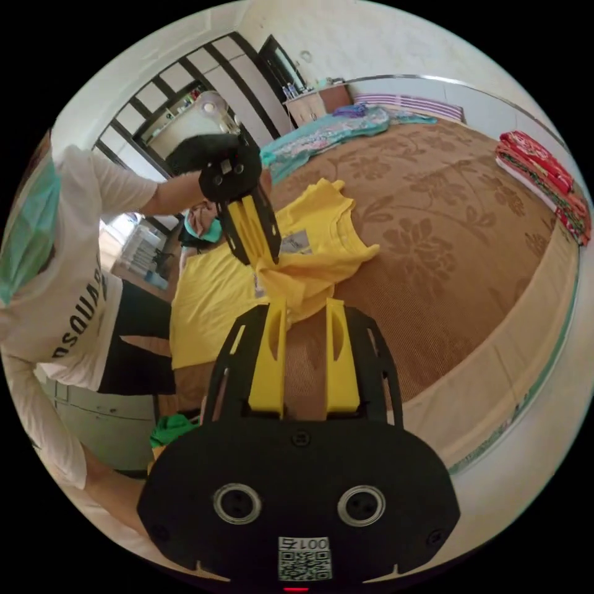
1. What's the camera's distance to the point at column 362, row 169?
Estimated at 564 mm.
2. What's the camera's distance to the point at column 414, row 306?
Estimated at 296 mm.
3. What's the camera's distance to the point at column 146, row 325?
Estimated at 475 mm.
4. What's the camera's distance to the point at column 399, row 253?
Estimated at 356 mm.
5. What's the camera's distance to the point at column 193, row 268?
Estimated at 712 mm.
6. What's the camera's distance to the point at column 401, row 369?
Estimated at 262 mm.
